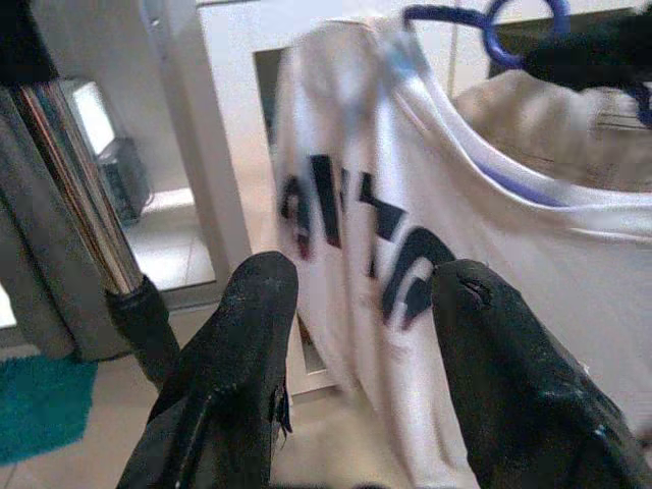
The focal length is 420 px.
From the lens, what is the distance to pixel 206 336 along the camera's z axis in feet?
0.221

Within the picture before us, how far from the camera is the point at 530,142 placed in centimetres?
33.6

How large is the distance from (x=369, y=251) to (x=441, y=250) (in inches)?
2.67

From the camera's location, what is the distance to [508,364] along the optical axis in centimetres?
6.4

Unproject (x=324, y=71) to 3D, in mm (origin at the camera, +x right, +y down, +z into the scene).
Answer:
(-6, -134, 313)

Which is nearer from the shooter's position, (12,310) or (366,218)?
(366,218)

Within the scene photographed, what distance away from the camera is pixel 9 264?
2.729 feet

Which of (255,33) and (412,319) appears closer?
(412,319)

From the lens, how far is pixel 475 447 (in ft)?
0.252

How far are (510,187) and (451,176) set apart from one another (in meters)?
0.044

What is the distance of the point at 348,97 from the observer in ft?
1.002

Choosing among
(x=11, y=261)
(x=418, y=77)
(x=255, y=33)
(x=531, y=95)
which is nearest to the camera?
(x=418, y=77)

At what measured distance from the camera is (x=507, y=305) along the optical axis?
0.241ft

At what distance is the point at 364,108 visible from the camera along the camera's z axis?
298mm

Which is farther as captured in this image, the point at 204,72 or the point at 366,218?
the point at 204,72

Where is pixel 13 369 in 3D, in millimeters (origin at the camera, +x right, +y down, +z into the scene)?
(-780, 294, 1007)

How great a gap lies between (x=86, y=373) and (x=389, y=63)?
3.415 ft

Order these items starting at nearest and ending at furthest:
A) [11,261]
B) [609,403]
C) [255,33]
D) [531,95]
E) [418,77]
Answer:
[609,403] < [418,77] < [531,95] < [255,33] < [11,261]

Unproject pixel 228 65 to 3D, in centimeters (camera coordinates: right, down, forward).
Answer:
(-13.9, -24.6, 55.2)

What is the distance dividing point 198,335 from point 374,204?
263 millimetres

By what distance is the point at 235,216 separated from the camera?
724 mm

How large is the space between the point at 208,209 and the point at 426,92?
728 mm

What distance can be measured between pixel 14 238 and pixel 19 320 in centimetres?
18.1
